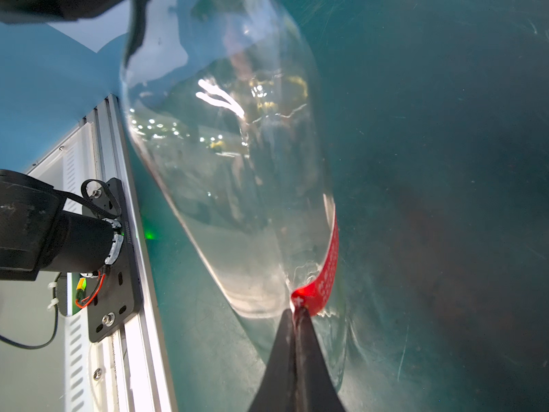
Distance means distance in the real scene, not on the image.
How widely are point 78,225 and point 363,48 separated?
0.384m

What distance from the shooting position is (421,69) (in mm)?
229

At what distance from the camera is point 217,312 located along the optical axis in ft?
0.804

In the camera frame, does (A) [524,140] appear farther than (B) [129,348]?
No

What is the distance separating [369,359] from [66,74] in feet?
1.996

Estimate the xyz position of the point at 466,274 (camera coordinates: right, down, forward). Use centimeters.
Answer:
(14.6, 4.8, 16.7)

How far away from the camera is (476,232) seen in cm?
17.1

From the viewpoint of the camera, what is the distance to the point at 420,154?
0.205m

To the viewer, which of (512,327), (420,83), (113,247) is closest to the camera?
(512,327)

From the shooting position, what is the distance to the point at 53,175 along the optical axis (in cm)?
46.6

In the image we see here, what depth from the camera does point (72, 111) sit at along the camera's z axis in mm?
478

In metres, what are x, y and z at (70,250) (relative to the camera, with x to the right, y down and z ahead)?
(-0.220, 0.044, 0.270)

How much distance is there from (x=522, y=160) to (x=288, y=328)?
0.748 feet

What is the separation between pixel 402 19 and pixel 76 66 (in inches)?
21.13

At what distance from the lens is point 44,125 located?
0.477 metres

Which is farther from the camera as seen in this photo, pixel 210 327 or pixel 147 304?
pixel 147 304

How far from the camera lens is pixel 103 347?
289 millimetres

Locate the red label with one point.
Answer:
[326, 267]
